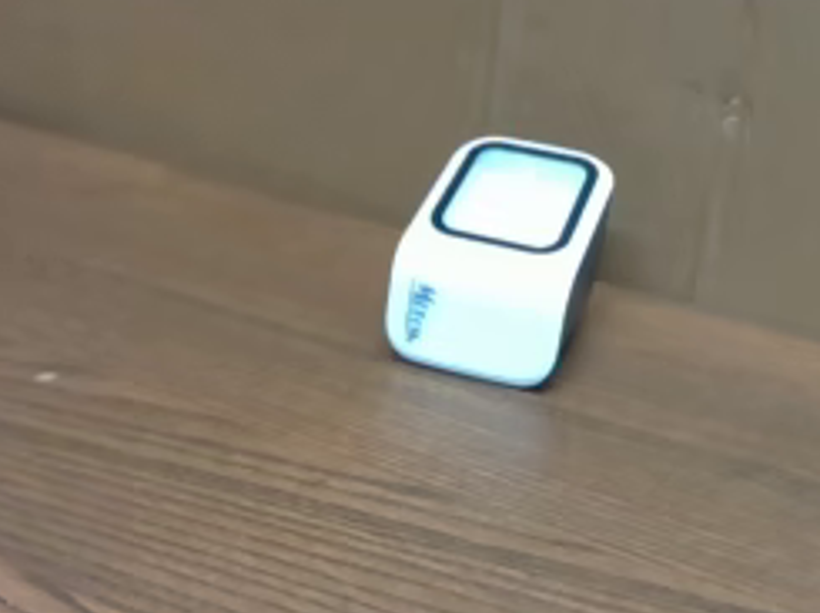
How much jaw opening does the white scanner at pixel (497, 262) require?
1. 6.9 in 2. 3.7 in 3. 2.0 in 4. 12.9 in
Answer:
2
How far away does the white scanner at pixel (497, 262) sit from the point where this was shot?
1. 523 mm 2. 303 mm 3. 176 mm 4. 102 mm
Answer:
1
